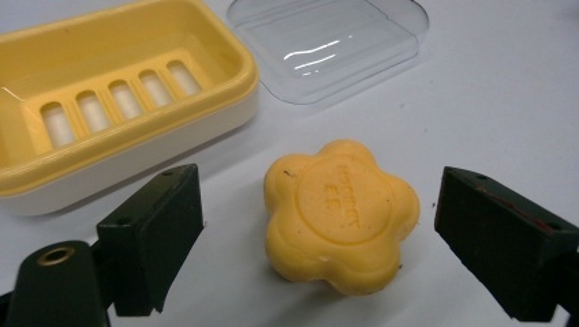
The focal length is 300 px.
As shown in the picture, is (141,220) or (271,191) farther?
(271,191)

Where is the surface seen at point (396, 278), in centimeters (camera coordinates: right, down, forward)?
(4.8, 5.1, 13.1)

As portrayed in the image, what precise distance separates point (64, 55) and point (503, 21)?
12.90 inches

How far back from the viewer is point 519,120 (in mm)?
190

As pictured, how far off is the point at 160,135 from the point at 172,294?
68 mm

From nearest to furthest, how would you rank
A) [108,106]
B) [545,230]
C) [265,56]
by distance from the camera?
[545,230] → [108,106] → [265,56]

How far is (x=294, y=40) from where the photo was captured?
0.718 feet

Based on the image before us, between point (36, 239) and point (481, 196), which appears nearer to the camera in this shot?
point (481, 196)

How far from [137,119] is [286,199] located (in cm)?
7.1

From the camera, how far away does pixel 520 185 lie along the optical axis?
0.163 meters

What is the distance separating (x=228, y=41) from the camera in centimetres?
15.5

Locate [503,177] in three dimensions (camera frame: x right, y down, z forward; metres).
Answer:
(0.120, 0.008, 0.165)

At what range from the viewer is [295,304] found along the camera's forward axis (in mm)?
123

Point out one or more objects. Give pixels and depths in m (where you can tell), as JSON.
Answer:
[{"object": "clear plastic lid", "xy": [331, 44]}, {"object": "yellow soap dish", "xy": [108, 102], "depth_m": 0.162}, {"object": "yellow flower-shaped soap bar", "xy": [342, 215], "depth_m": 0.107}]

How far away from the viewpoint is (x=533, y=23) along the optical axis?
0.256 metres

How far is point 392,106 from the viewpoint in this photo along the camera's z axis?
7.42 inches

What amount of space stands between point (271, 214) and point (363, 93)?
114 mm

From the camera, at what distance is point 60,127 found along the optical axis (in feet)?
0.506
